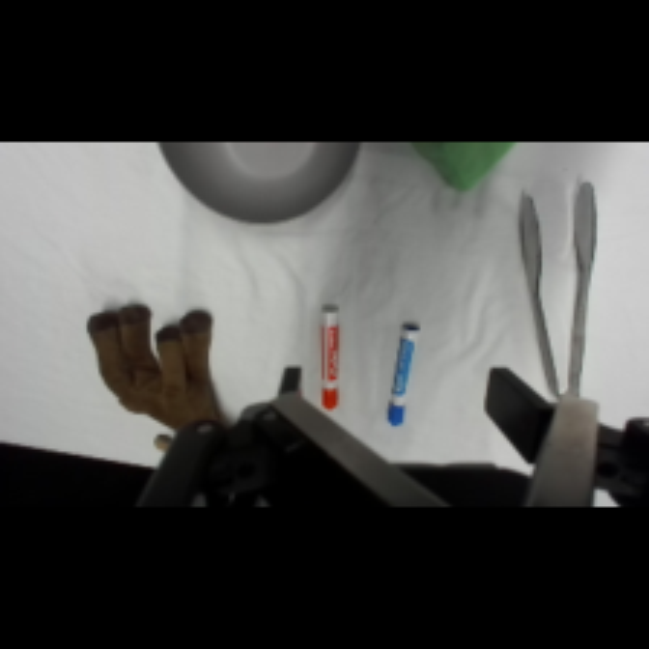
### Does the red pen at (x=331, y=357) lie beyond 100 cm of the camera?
no

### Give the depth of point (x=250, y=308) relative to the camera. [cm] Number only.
40.1

